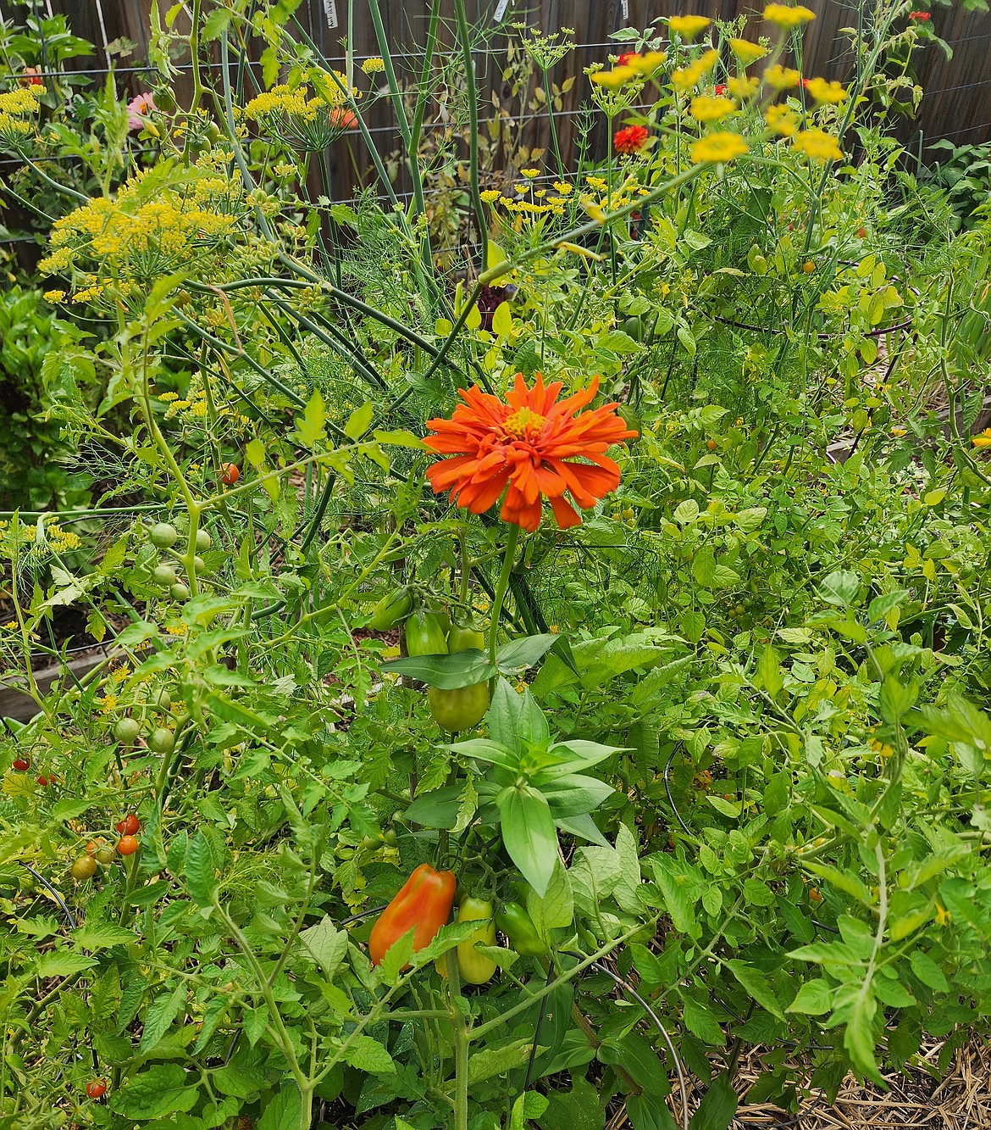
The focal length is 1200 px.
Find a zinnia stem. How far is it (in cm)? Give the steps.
Pixel: (501, 590)
Endpoints: (489, 660), (515, 526)
Apparent span = √((515 − 489)² + (660 − 526)²) = 136 px
Actual span ≈ 7.7 cm
Distance = focal length × actual span ÷ apparent span = 1200 × 7.7 ÷ 136 = 67.9 cm
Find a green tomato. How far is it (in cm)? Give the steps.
Pixel: (481, 936)
Endpoints: (475, 984), (477, 898)
Apparent span = √((477 − 475)² + (984 − 898)²) = 86 px
Actual span ≈ 5.0 cm
Distance = focal length × actual span ÷ apparent span = 1200 × 5.0 ÷ 86 = 69.8 cm
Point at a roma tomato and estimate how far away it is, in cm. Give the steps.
Pixel: (414, 911)
Endpoints: (372, 963), (451, 871)
Apparent span = √((451 − 372)² + (963 − 871)²) = 121 px
Actual span ≈ 7.2 cm
Distance = focal length × actual span ÷ apparent span = 1200 × 7.2 ÷ 121 = 71.4 cm
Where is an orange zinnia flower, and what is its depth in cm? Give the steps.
Pixel: (527, 452)
Endpoints: (428, 445), (635, 434)
Apparent span = √((635 − 428)² + (445 − 434)²) = 207 px
Actual span ≈ 11.3 cm
Distance = focal length × actual span ÷ apparent span = 1200 × 11.3 ÷ 207 = 65.5 cm
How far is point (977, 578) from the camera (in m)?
0.97
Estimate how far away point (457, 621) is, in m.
0.74
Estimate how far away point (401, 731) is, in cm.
80.7
